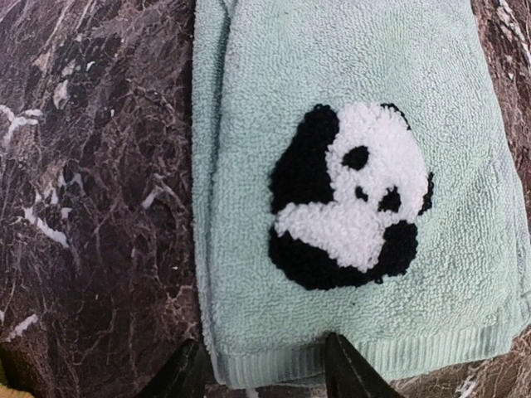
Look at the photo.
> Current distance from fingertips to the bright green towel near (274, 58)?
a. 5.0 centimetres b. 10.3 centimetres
b.
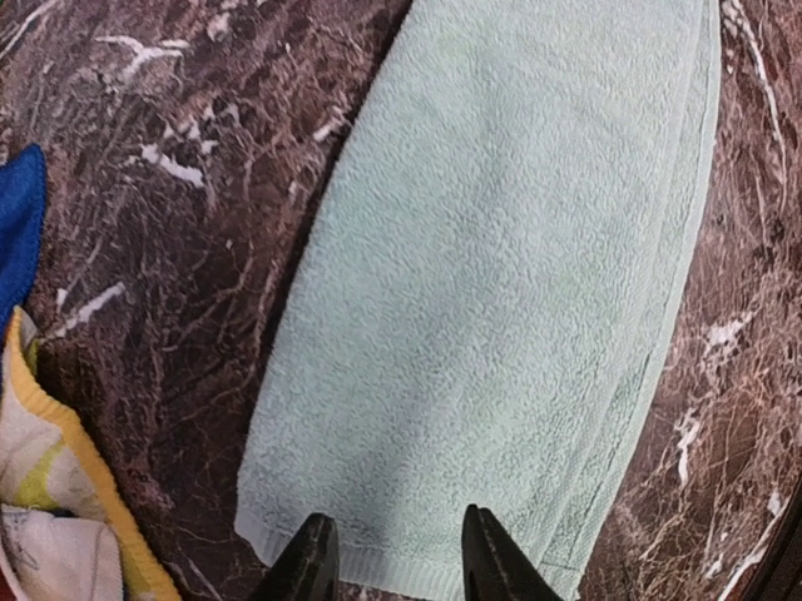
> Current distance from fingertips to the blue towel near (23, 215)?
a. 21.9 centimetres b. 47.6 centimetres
a.
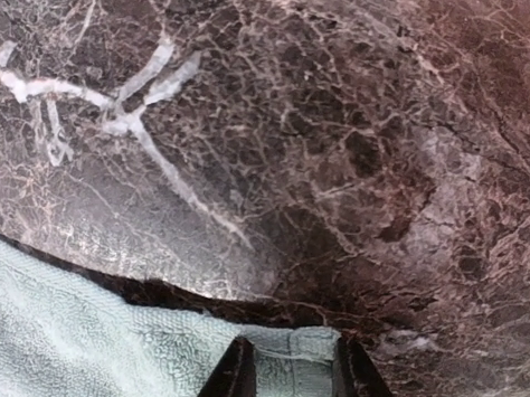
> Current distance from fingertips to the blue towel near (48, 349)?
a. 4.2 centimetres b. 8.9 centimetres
b.
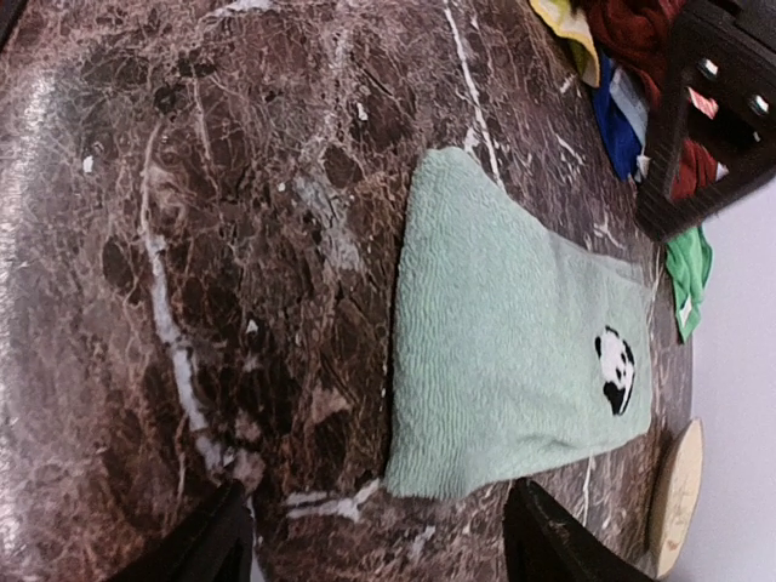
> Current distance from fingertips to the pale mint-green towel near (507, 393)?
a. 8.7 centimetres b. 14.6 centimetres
a.
